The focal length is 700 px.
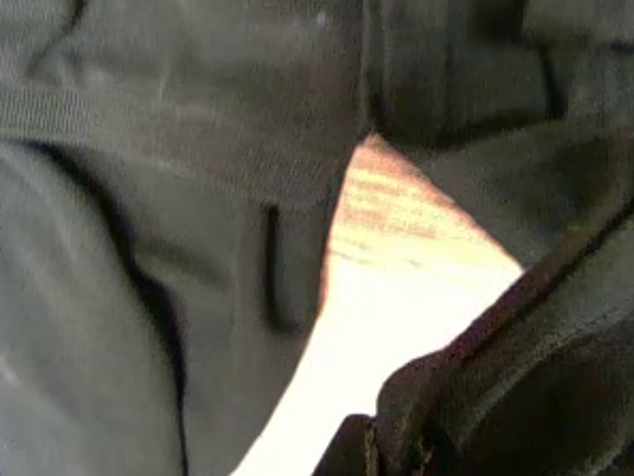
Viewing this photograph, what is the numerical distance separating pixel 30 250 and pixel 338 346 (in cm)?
10.0

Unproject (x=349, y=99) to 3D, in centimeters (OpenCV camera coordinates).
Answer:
(0.8, -3.5, 17.4)

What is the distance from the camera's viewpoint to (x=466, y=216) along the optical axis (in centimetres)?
18.5

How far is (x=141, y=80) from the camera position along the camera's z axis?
193 mm

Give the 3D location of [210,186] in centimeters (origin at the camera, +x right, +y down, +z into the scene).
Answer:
(-2.9, -1.5, 20.0)

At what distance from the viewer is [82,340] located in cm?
22.8

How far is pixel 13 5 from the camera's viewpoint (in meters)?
0.183

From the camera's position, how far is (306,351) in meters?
0.221

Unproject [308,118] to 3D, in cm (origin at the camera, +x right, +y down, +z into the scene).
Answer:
(-0.2, -3.0, 17.7)

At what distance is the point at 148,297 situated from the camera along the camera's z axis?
0.221 m

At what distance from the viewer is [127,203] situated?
0.702ft

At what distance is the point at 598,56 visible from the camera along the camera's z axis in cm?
15.3

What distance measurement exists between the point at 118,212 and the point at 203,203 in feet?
0.096

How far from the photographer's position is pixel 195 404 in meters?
0.230

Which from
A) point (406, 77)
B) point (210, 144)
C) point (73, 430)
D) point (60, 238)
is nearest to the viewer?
point (406, 77)

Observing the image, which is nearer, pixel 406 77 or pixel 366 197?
pixel 406 77

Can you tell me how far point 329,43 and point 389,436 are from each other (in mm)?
109

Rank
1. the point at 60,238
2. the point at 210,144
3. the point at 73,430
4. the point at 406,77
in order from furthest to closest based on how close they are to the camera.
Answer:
the point at 73,430 > the point at 60,238 > the point at 210,144 > the point at 406,77

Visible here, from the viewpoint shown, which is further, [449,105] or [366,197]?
[366,197]

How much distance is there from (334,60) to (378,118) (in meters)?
0.018

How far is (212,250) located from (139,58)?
2.27 inches

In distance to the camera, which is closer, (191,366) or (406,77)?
(406,77)

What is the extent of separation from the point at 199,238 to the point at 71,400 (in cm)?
7.4
